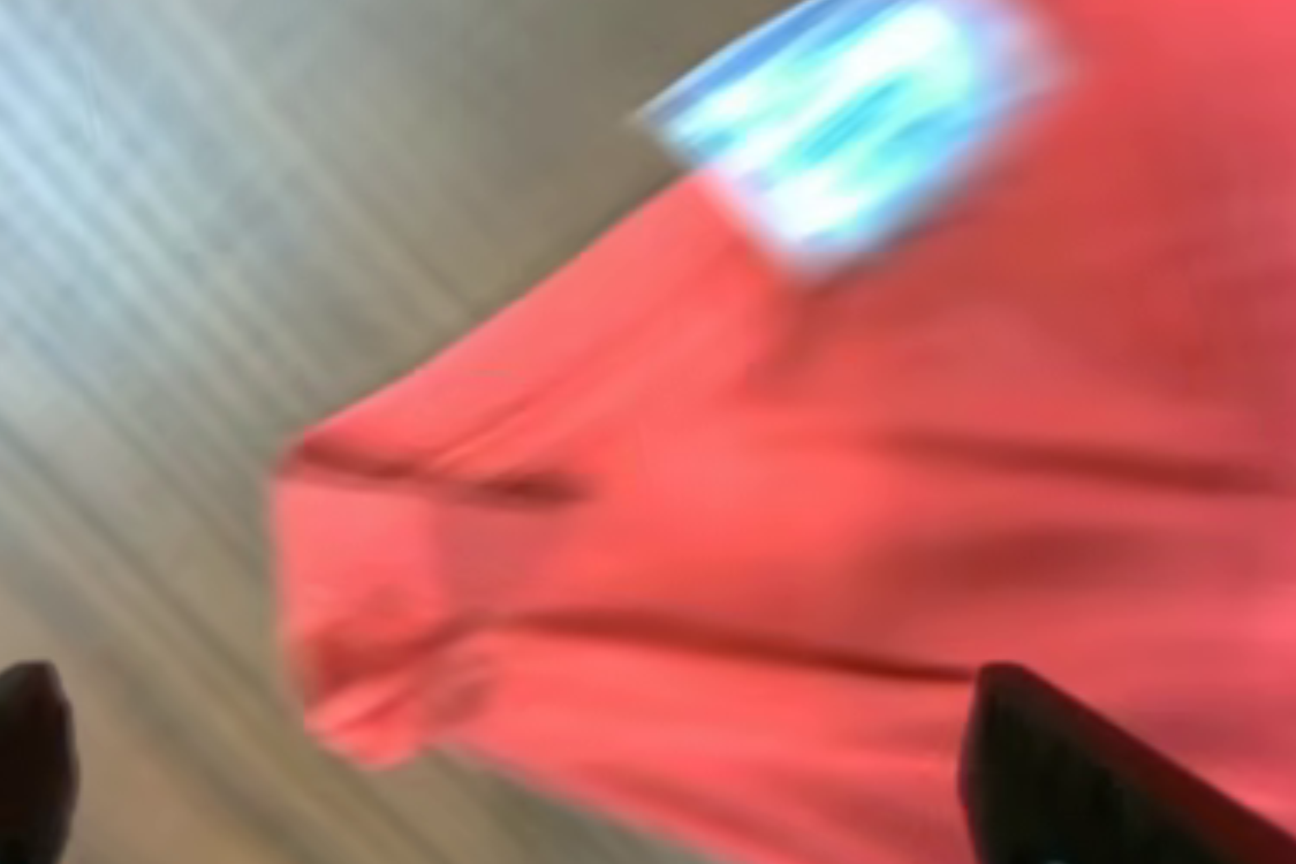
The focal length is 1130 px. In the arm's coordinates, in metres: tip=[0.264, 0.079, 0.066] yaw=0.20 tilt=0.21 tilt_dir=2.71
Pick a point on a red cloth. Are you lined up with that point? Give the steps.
Red cloth: at (1183, 444)
Where the gripper would land: (609, 386)
Gap right in the picture: about 0.080 m
Gap up in the picture: about -0.002 m
Picture right, in the arm's axes = (cos(yaw), sin(yaw)) = (cos(0.20), sin(0.20)) = (0.980, 0.199)
Picture up, in the arm's axes = (-sin(yaw), cos(yaw)) = (-0.199, 0.980)
Move = gap right * picture right + gap up * picture up = 0.080 * (0.980, 0.199) + (-0.002) * (-0.199, 0.980) = (0.079, 0.014) m
Target = tip + move = (0.264, 0.079) + (0.079, 0.014) = (0.343, 0.093) m
Distance to move = sqrt(0.079^2 + 0.014^2) = 0.080 m
Lined up (within 0.02 m)? 0.080 >= 0.02, so no
